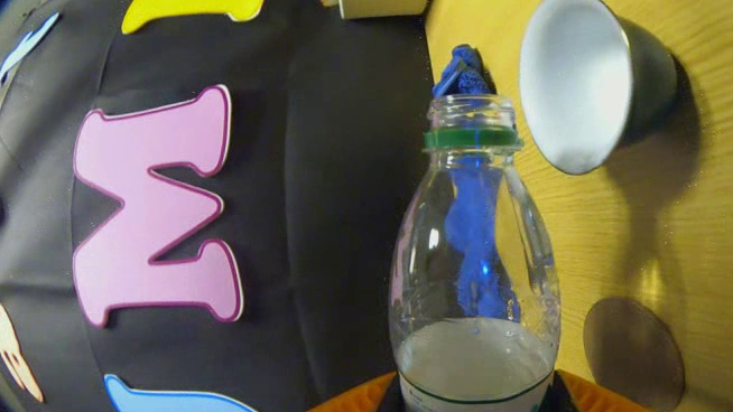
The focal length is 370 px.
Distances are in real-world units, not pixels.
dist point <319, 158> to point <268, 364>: 33 cm
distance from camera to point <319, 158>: 50 cm
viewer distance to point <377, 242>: 49 cm
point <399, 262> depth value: 11 cm
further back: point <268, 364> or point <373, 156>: Point <373, 156>
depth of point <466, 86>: 32 cm
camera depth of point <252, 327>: 44 cm
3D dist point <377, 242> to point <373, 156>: 14 cm
